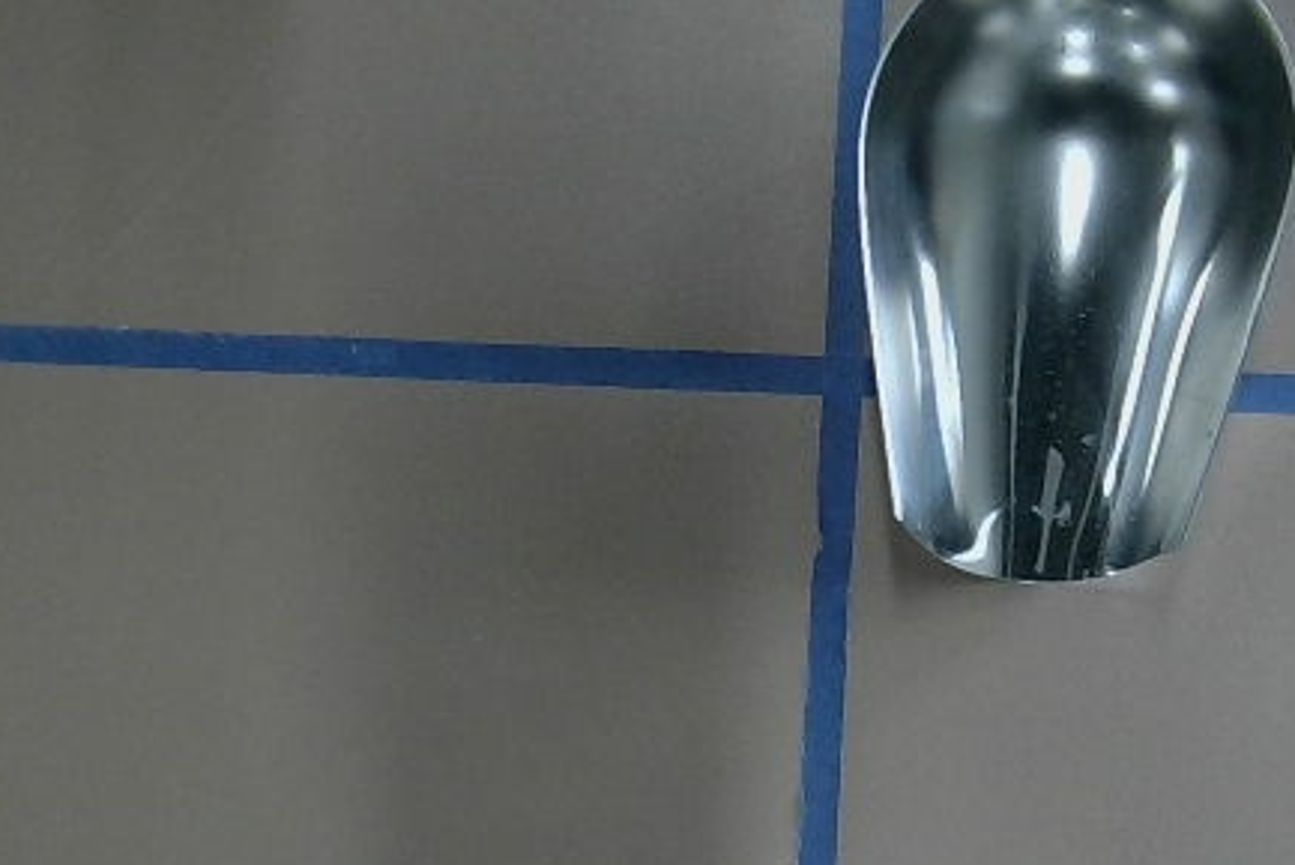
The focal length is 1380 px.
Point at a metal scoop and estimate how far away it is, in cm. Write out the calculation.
Pixel: (1078, 121)
Opposite edges: (862, 215), (1281, 215)
Size in pixels = 1281 - 862 = 419 px
Physical size: about 9.3 cm
Depth = focal length * physical size / size in pixels = 1380 * 9.3 / 419 = 30.6 cm
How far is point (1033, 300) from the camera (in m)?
0.32
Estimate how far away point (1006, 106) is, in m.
0.31
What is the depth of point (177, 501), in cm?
36.0
